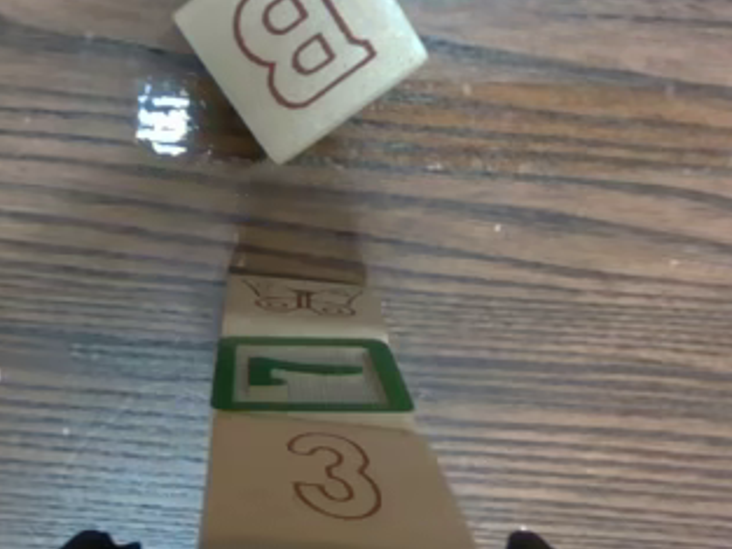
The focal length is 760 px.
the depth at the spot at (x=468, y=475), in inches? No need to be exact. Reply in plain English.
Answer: Looking through the camera, the spot at (x=468, y=475) is about 7 in away.
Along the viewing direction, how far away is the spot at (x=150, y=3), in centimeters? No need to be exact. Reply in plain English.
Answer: The spot at (x=150, y=3) sits 14 cm from the camera.
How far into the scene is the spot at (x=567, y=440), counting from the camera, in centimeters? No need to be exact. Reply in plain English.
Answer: From where the picture was taken, the spot at (x=567, y=440) is about 18 cm away.
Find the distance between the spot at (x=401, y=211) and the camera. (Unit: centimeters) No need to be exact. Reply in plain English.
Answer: The z-distance from the camera to the spot at (x=401, y=211) is 16 cm.
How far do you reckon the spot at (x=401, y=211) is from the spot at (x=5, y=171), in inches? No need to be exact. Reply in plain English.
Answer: Measured in 3D, the distance from the spot at (x=401, y=211) to the spot at (x=5, y=171) is 3 in.
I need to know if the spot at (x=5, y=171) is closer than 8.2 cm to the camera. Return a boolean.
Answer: False
